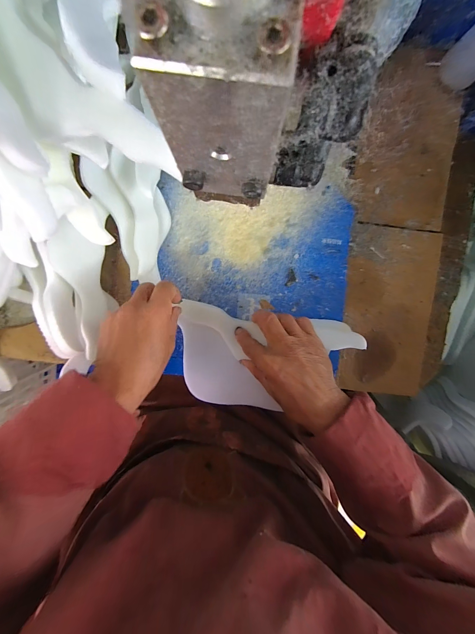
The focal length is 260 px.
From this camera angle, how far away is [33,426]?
20.6cm

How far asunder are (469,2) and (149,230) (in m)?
0.467

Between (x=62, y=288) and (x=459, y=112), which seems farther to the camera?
(x=459, y=112)

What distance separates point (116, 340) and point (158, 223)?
0.550 ft

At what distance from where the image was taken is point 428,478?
0.873 ft

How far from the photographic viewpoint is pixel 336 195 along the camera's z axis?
364mm

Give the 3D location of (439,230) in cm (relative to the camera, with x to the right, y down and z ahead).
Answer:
(29.0, -12.4, 37.3)

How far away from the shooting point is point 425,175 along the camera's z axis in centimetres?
36.5

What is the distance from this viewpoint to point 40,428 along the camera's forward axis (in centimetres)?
20.5

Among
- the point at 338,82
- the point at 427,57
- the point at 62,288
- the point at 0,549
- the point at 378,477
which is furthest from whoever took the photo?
the point at 427,57

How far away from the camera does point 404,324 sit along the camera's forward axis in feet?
1.236

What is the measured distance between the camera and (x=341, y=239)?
14.44 inches

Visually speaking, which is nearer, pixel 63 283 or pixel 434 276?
pixel 63 283

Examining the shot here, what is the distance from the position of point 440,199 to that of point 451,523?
391 millimetres

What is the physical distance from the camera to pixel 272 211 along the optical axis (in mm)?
361

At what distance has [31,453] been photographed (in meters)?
0.198

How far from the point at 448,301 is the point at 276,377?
0.316 meters

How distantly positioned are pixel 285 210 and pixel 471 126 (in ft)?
0.906

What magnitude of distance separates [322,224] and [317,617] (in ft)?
1.276

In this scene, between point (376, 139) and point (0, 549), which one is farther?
point (376, 139)

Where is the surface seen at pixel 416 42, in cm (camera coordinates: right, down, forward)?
(24.7, -37.7, 35.7)

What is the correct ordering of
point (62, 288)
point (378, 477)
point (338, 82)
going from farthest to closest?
1. point (62, 288)
2. point (378, 477)
3. point (338, 82)

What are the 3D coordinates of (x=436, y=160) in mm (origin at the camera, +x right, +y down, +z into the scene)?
(279, -219, 364)
